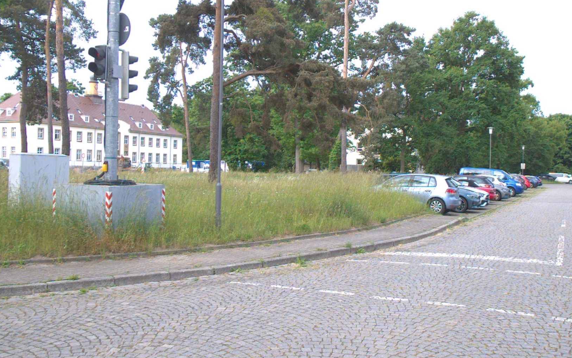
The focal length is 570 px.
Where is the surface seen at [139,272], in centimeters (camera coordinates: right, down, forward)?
(-213, 130, 839)

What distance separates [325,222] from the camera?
13441 millimetres

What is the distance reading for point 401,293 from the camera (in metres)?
7.38

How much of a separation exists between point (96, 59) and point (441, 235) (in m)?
9.48

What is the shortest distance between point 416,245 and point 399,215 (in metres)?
4.35

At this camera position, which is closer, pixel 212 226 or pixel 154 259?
pixel 154 259

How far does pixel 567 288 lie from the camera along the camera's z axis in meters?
7.77

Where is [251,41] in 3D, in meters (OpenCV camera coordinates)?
(-1.36, -5.20, 22.52)

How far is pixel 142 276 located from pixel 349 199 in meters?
7.65

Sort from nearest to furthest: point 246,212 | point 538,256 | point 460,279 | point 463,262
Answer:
point 460,279
point 463,262
point 538,256
point 246,212

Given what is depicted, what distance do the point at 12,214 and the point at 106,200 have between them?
5.05 ft

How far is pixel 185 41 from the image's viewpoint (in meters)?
28.8

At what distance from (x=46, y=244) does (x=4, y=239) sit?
2.07 feet

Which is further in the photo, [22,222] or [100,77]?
[100,77]

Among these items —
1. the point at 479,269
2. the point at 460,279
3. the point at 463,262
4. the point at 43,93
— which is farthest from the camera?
the point at 43,93

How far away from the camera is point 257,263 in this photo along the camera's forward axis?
30.9ft

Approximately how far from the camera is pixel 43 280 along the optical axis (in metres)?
7.82

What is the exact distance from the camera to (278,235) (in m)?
12.0

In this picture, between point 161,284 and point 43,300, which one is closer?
point 43,300

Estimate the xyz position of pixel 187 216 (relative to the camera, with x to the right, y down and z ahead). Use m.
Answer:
(-1.95, 0.71, 11.39)

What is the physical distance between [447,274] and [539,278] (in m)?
1.32

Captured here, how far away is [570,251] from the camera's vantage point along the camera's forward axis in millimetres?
11543

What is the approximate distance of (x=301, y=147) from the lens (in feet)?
239
